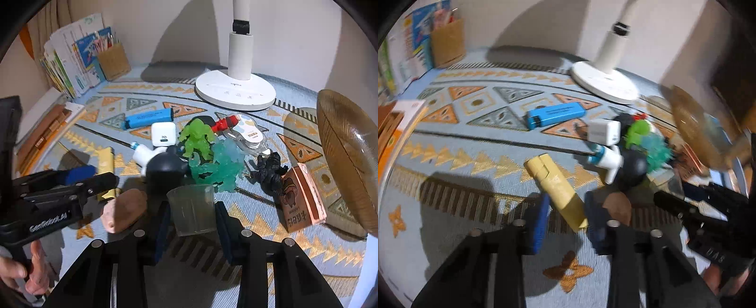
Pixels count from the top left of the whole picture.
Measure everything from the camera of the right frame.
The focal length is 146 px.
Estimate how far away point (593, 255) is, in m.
0.110
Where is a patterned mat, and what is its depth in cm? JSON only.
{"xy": [477, 142], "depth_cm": 14.2}
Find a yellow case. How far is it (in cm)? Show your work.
Location: (557, 187)
Edges: (534, 156), (584, 228)
Apparent size = √((584 − 534)² + (228 − 156)²) = 88 px
Physical size ≈ 8.0 cm
Distance from the camera = focal length × physical size ÷ apparent size = 146 × 8.0 ÷ 88 = 13.3 cm
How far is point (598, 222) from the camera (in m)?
0.081
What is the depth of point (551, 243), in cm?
10.9
